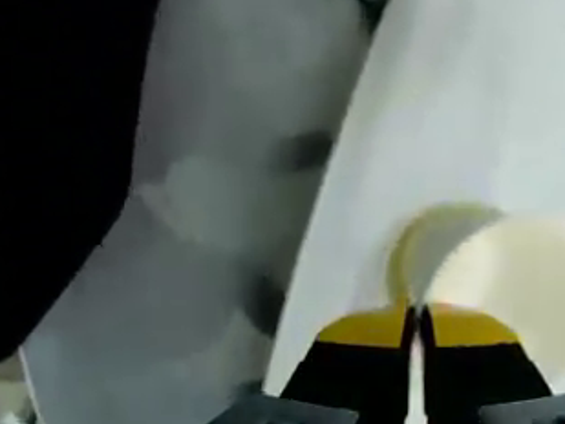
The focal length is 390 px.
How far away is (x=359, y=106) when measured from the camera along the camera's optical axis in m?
0.283

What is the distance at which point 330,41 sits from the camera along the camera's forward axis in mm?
273

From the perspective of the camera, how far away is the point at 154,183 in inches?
8.07

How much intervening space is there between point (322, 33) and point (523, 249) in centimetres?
21.8

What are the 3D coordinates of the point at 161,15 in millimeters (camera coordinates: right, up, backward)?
(-71, 96, -181)

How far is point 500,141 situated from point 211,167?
210 millimetres

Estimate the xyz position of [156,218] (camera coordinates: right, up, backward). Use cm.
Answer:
(-7.1, -0.6, -21.1)

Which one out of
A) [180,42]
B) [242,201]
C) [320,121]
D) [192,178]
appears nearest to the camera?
[180,42]

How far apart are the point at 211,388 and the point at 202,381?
0.011 metres

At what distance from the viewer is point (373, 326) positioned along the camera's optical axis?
0.101 meters

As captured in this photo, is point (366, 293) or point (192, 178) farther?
point (366, 293)

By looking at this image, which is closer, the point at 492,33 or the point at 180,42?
the point at 180,42

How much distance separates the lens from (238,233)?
260 millimetres

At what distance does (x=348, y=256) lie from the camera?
0.899 feet

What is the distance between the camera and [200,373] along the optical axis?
25.0 cm

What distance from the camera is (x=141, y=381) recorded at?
0.214 meters

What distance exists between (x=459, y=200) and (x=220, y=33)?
19.9 centimetres
